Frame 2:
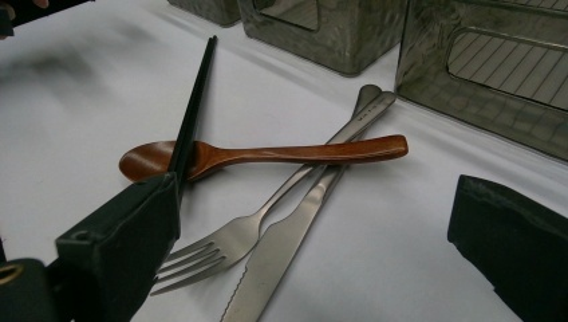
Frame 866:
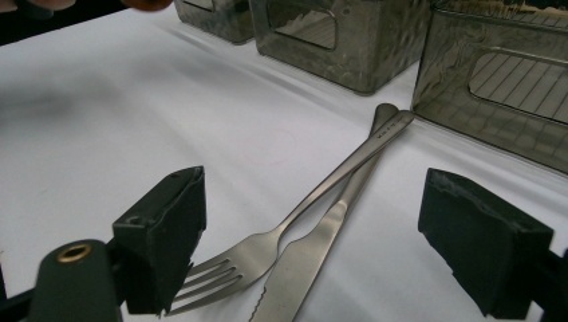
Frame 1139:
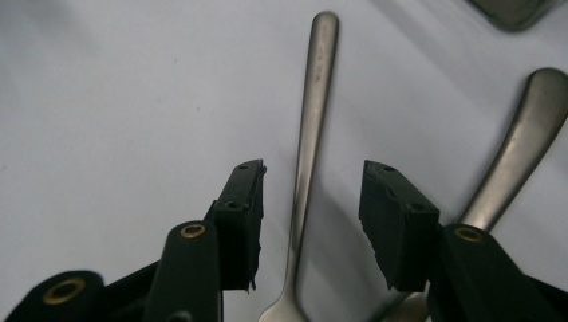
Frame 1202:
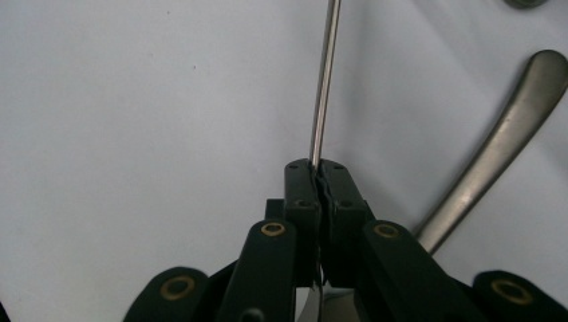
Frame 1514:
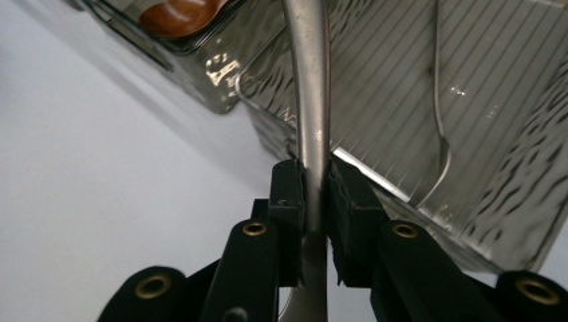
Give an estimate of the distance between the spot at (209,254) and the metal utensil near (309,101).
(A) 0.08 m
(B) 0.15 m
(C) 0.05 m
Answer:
(B) 0.15 m
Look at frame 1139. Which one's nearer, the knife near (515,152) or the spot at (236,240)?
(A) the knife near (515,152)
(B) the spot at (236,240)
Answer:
(B) the spot at (236,240)
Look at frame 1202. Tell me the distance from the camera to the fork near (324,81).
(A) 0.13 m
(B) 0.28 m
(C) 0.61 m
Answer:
(A) 0.13 m
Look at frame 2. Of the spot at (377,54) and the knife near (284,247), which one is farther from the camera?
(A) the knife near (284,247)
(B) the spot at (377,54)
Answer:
(B) the spot at (377,54)
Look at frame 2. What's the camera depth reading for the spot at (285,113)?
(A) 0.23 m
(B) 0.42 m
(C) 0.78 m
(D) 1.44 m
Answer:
(A) 0.23 m
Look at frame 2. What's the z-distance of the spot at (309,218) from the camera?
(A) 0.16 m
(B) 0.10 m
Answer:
(A) 0.16 m
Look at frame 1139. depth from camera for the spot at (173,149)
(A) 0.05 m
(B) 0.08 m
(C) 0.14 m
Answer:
(C) 0.14 m
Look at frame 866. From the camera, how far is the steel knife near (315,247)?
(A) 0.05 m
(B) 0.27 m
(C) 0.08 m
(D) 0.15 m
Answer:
(D) 0.15 m
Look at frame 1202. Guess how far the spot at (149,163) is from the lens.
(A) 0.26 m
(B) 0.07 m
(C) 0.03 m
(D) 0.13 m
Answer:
(D) 0.13 m
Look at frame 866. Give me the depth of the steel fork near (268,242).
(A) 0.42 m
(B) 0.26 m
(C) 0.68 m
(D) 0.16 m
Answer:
(D) 0.16 m
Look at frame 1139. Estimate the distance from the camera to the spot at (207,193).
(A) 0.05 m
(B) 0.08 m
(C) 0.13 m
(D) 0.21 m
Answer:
(C) 0.13 m
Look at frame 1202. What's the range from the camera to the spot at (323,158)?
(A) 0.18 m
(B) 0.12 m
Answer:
(B) 0.12 m
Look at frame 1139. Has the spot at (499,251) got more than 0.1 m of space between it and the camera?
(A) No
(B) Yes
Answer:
(A) No
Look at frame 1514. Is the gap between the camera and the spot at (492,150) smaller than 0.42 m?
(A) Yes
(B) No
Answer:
(A) Yes
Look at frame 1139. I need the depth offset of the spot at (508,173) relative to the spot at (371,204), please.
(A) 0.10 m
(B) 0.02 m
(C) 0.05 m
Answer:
(B) 0.02 m
